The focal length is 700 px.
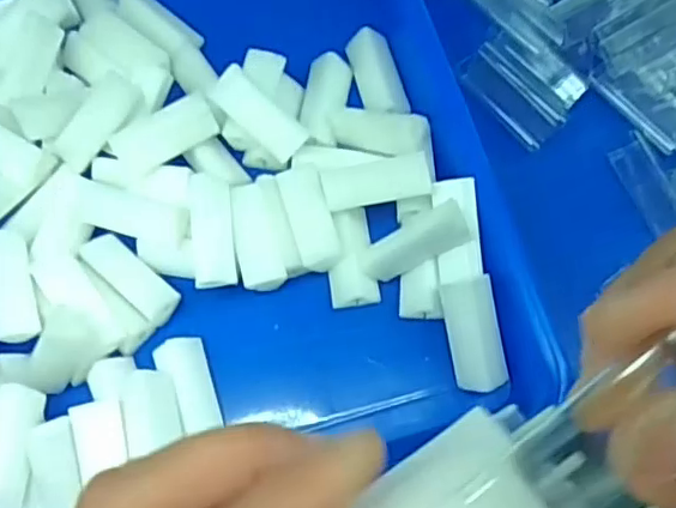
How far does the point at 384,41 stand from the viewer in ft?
1.118

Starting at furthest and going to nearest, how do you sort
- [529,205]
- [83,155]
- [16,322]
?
[529,205], [83,155], [16,322]

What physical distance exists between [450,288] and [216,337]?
10.2 cm

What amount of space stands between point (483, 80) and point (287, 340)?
16.1 cm

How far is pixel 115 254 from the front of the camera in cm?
30.8

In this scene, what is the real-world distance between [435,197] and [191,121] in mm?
117

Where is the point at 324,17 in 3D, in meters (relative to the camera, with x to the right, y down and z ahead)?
(-0.007, -0.119, 0.355)

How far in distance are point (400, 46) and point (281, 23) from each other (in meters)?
0.065

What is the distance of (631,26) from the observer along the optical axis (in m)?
0.339

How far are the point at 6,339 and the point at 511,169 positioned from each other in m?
0.246

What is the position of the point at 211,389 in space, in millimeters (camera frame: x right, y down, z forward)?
(-53, 57, 295)

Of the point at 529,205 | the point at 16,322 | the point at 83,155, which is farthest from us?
the point at 529,205

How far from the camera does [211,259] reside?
0.295m

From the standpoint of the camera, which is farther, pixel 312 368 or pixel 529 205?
pixel 529 205

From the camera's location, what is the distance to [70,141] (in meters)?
0.321

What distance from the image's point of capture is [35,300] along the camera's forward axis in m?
0.293

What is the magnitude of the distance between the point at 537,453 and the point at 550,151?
0.769 ft

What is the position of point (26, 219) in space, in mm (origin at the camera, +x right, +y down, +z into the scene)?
(-135, -15, 307)

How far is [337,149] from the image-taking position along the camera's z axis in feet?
1.089

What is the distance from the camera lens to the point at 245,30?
36.0cm

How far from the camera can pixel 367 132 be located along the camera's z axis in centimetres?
32.4

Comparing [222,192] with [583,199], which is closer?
[222,192]
